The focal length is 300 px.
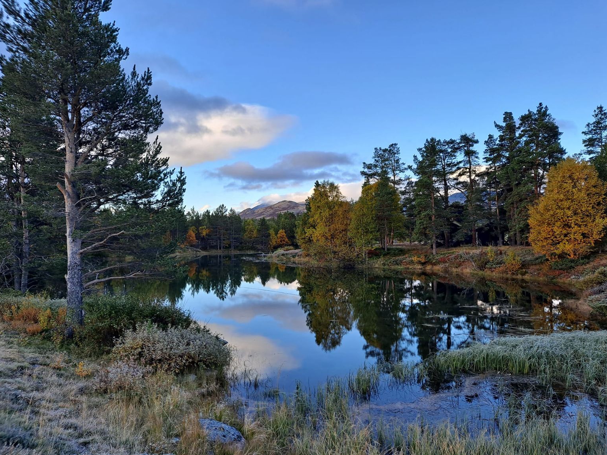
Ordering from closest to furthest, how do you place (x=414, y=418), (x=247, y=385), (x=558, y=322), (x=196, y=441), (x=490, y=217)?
(x=196, y=441)
(x=414, y=418)
(x=247, y=385)
(x=558, y=322)
(x=490, y=217)

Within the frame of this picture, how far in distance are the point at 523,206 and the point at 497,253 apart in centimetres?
712

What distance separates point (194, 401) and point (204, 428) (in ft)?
7.51

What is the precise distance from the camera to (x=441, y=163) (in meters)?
46.4

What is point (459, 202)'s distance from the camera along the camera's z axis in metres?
48.3

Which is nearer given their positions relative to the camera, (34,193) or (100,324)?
(100,324)

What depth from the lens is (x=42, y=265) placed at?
1849 cm

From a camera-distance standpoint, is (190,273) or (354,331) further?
(190,273)

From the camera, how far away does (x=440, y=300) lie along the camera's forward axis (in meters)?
23.0

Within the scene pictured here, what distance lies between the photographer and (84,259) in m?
15.5

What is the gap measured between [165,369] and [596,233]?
36.4 metres

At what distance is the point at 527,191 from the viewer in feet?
121

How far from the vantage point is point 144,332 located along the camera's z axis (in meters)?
10.2

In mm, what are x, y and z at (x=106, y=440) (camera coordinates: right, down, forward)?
(-2944, 3185, 4633)

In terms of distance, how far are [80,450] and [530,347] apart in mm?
12749

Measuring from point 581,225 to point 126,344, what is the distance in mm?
36504

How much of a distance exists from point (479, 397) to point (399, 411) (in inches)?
96.0

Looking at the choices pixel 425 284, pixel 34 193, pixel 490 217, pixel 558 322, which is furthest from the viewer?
pixel 490 217

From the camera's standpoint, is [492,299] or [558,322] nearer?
[558,322]

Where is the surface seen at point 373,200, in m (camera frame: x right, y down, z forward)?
(11.42, -4.36, 48.66)

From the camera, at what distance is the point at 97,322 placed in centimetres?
1173

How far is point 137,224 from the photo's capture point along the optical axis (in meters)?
12.5

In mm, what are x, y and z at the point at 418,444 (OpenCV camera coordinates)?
(2058, 3872, 5403)
